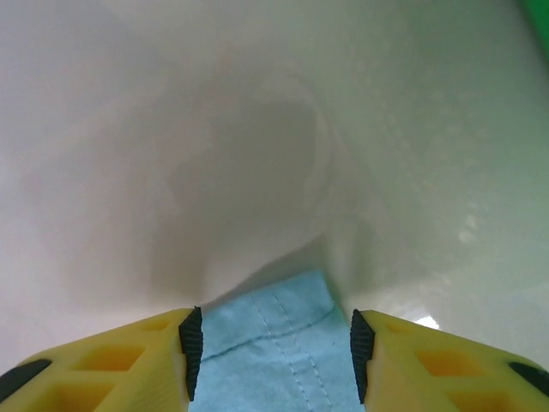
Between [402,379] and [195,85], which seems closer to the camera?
[402,379]

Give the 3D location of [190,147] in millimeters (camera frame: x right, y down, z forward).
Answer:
(-23, -16, 94)

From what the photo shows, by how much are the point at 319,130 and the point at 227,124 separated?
2.5 cm

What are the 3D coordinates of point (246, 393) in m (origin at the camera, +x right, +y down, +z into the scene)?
(-0.009, 0.061, 0.108)

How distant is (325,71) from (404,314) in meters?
0.077

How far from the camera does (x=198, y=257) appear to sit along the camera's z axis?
0.326ft

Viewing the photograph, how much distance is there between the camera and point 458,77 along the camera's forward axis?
93 mm

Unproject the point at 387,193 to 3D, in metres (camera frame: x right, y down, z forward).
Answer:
(0.033, -0.004, 0.098)

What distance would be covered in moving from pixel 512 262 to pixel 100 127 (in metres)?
0.128

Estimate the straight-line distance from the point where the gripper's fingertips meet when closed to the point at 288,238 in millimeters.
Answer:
25

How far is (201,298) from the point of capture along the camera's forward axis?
0.334 feet

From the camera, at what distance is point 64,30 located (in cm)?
8.7

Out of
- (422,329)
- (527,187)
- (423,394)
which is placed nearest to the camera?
(423,394)

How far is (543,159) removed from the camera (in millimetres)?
97

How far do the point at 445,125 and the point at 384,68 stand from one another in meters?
0.024

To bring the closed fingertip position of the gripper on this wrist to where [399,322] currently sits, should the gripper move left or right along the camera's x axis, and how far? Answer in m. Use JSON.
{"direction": "right", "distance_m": 0.029}

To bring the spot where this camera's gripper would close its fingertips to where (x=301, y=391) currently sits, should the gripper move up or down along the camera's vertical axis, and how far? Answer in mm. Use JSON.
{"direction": "down", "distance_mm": 27}

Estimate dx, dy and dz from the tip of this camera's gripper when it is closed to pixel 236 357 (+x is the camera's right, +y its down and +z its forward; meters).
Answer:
(-0.013, 0.014, 0.012)

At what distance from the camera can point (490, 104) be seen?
3.71 inches

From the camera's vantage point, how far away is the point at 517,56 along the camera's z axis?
9.2cm

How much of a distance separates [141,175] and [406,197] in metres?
0.076

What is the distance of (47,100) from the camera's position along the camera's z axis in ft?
0.296

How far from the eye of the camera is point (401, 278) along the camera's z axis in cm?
10.3

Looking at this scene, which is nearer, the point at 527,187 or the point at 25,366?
the point at 25,366

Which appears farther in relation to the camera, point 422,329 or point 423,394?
point 422,329

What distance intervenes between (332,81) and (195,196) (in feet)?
0.163

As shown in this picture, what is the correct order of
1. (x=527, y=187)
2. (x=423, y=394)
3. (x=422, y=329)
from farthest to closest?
(x=527, y=187)
(x=422, y=329)
(x=423, y=394)
